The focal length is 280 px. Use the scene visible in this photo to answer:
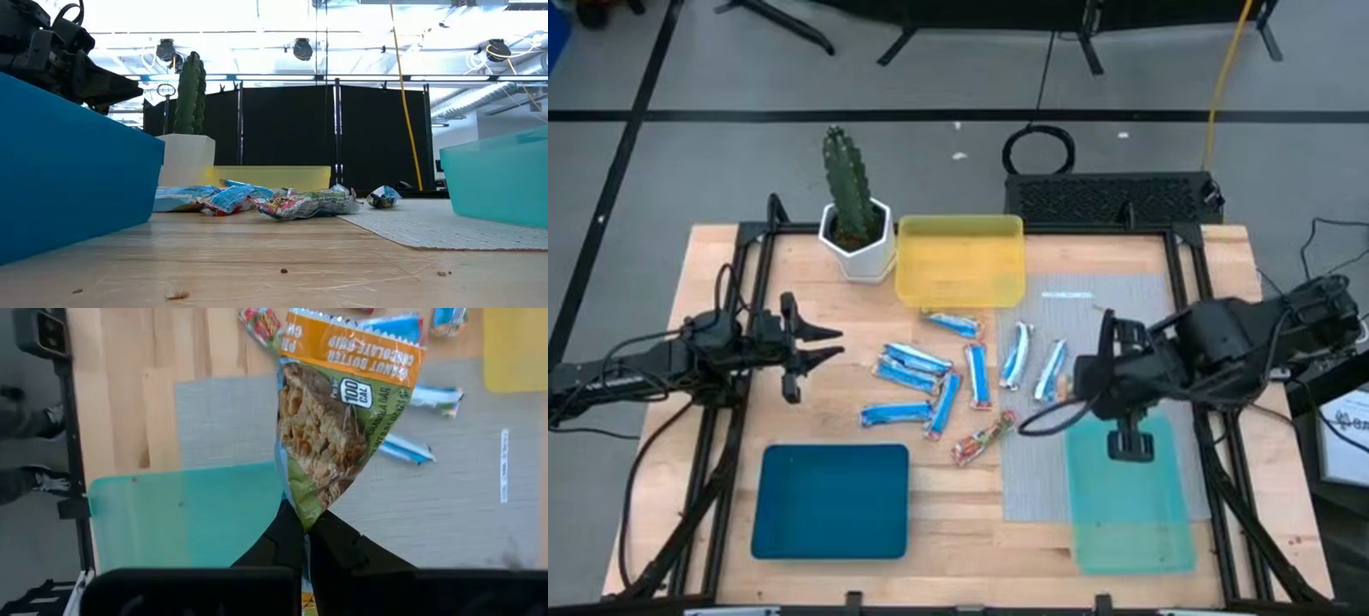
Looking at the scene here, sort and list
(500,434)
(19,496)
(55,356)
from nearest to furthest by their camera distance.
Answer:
(55,356) < (500,434) < (19,496)

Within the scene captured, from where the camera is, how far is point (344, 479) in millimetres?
86

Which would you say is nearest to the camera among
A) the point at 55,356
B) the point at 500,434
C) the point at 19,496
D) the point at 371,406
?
the point at 371,406

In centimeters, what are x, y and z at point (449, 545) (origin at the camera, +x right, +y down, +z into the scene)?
(24.3, 11.4, 38.4)

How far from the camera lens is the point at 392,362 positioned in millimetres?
76

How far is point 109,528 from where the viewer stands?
381mm

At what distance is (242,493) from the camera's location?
378 mm

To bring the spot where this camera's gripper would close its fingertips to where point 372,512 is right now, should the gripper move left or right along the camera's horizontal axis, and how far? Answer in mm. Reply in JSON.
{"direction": "right", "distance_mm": 124}

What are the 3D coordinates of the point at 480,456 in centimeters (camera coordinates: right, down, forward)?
(28.1, -1.0, 37.7)

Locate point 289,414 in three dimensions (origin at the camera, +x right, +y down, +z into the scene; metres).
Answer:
(0.004, -0.015, 0.082)

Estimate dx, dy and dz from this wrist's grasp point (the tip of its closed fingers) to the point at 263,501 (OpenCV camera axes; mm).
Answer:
(-25, 33, 269)

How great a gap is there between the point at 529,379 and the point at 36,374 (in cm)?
161.5

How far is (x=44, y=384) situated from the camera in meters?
1.19

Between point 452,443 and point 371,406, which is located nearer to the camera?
point 371,406

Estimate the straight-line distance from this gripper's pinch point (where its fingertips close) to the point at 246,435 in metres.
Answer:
0.28

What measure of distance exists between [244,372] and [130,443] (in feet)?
0.59

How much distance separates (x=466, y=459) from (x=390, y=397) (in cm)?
37.7

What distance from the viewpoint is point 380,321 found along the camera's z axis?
13.41 inches

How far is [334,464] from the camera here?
3.32 inches

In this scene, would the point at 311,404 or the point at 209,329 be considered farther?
the point at 209,329

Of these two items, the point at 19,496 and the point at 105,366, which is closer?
the point at 105,366

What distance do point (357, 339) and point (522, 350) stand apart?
0.44 m

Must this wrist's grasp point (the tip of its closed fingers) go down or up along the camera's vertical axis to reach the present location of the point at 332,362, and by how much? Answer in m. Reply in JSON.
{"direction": "up", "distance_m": 0.047}

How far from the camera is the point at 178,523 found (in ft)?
1.25

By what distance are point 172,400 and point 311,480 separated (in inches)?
13.11

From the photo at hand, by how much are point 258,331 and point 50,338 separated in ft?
0.82

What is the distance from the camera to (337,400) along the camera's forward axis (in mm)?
79
